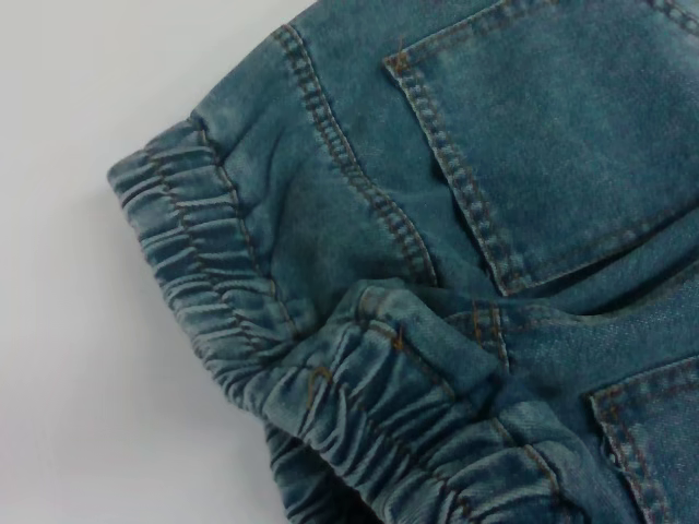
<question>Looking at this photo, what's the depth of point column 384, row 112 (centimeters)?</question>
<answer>approx. 29 cm</answer>
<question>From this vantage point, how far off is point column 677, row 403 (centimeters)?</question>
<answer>approx. 25 cm</answer>
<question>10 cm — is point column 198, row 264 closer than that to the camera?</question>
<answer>no</answer>
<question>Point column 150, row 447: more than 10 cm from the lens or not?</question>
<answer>yes</answer>
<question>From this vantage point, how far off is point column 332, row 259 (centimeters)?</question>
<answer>approx. 26 cm</answer>
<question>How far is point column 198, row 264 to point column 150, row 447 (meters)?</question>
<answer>approx. 0.07 m</answer>
